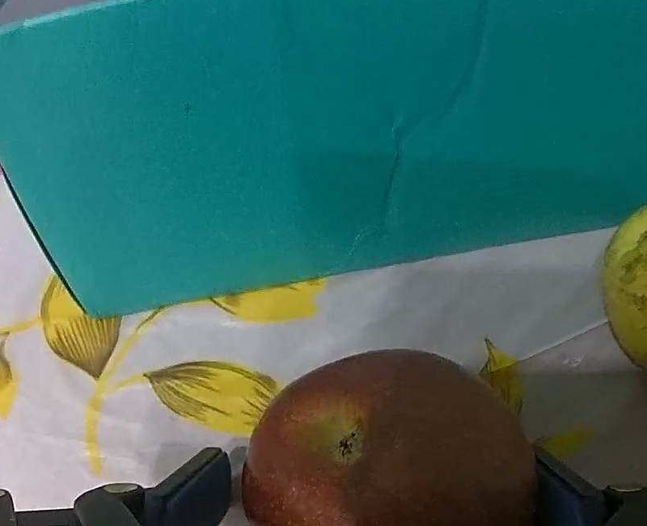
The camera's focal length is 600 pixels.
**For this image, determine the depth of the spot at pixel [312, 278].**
It's roughly 20.1 cm from the lens.

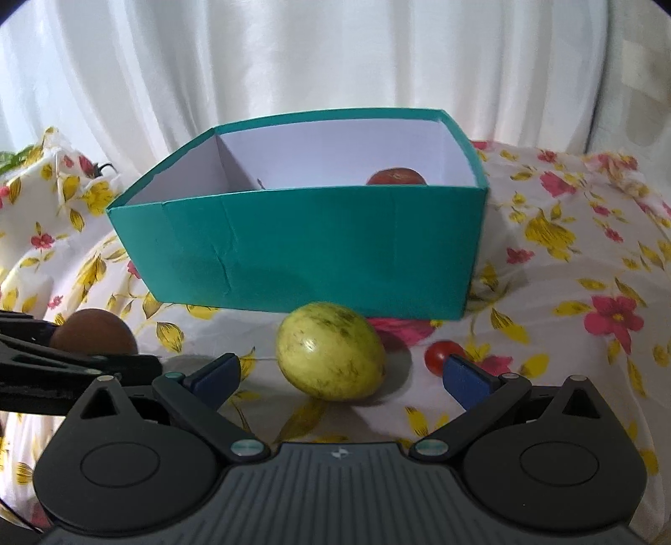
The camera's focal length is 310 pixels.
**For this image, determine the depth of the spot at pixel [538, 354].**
It's roughly 19.0 cm from the lens.

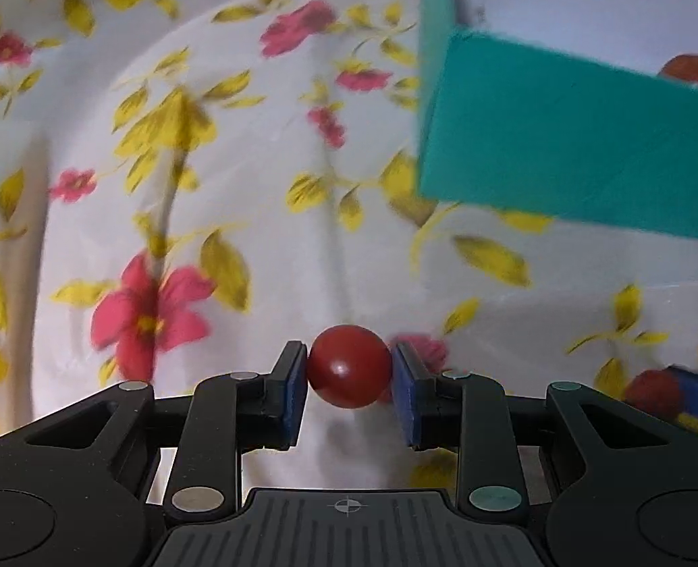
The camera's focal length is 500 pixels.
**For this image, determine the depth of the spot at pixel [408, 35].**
It's roughly 37.0 cm from the lens.

